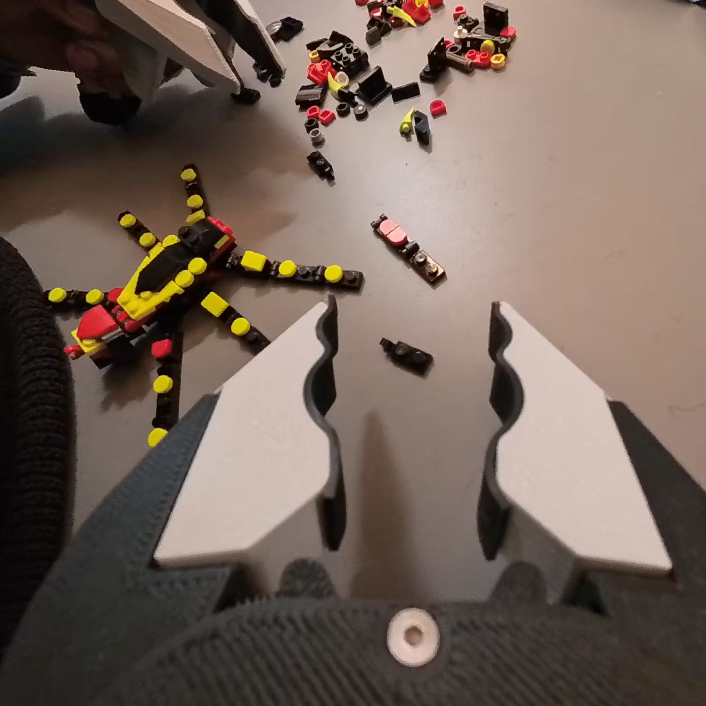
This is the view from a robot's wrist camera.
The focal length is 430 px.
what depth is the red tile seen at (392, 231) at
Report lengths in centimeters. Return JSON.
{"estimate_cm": 20}
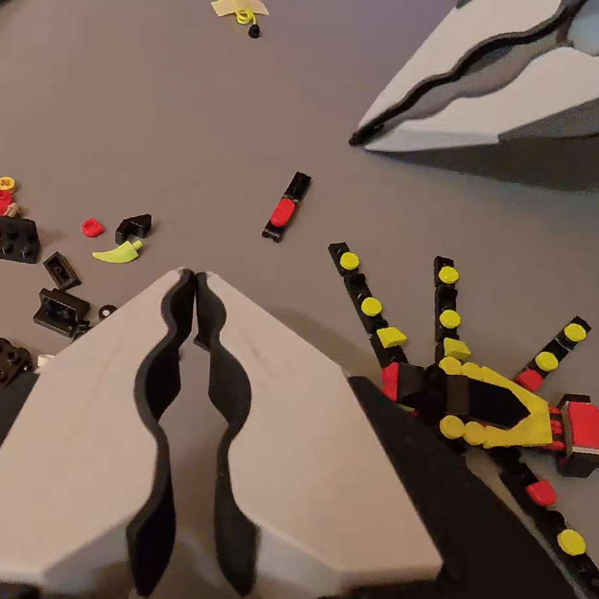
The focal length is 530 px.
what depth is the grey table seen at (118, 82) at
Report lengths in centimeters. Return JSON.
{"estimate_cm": 28}
